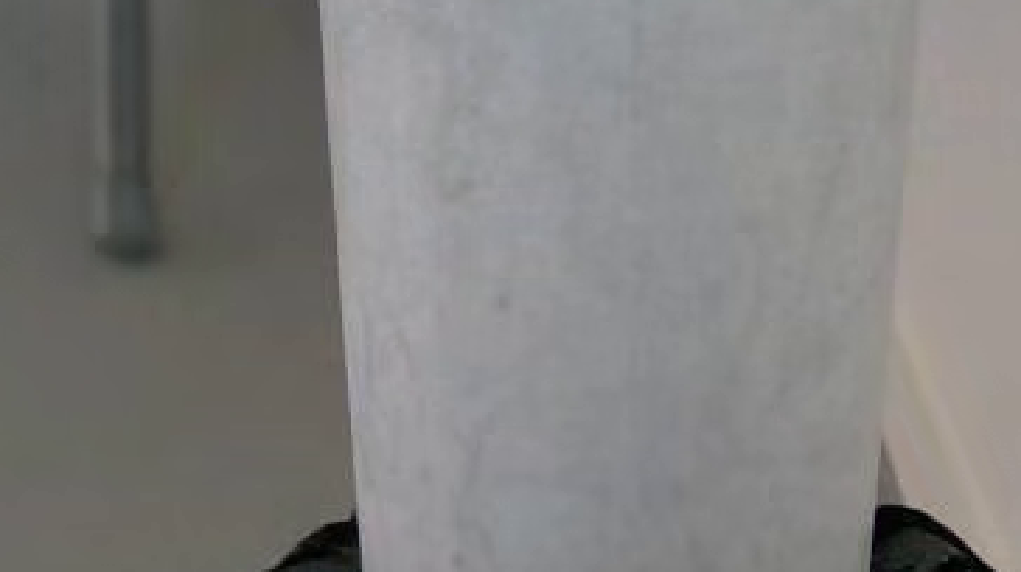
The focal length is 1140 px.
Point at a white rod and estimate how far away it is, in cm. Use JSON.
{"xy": [621, 7], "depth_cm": 5.7}
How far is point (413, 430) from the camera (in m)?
0.067
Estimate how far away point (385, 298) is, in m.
0.066
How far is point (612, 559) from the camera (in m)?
0.065
